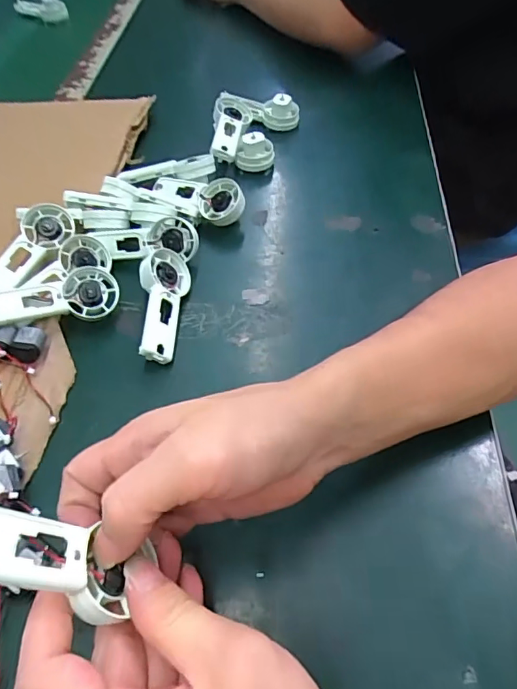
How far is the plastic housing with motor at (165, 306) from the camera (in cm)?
37.4
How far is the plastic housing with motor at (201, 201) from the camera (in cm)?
44.5
